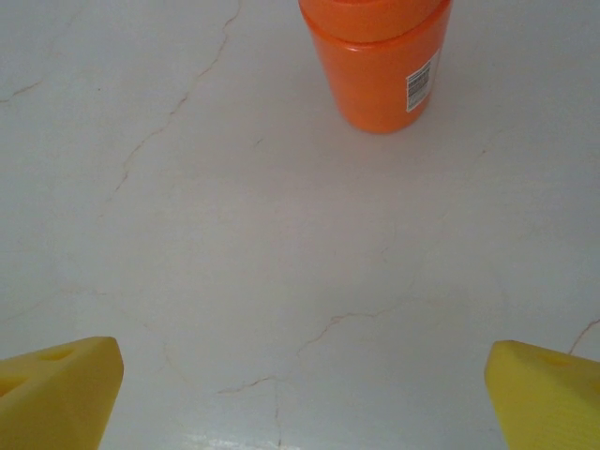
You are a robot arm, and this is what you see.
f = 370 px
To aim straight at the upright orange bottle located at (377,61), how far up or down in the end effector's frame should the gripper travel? Up: 2.6 inches
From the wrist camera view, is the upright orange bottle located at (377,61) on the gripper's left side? No
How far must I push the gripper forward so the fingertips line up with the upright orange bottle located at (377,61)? 2.7 inches
